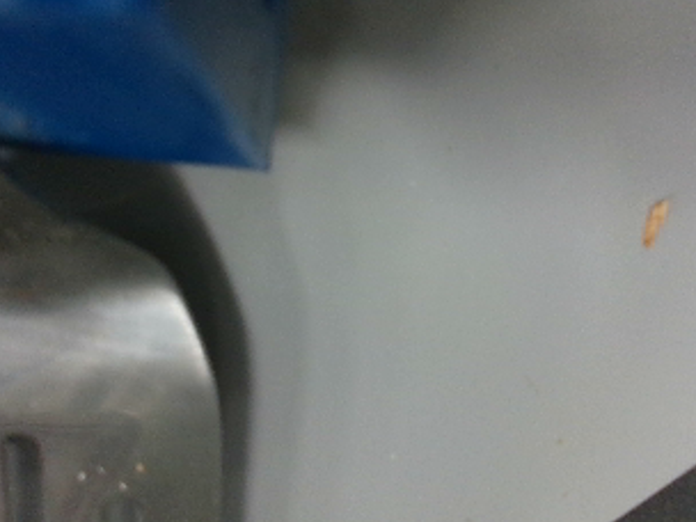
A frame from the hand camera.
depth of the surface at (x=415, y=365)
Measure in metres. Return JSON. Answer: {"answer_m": 0.092}
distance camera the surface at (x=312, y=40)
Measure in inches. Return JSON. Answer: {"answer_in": 3.0}
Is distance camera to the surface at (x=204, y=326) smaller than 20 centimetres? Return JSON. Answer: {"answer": true}
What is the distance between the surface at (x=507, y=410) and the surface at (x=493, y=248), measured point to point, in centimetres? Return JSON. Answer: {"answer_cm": 2.4}
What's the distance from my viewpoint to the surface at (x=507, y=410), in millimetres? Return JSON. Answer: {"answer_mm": 97}
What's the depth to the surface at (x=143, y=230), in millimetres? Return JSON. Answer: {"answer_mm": 79}
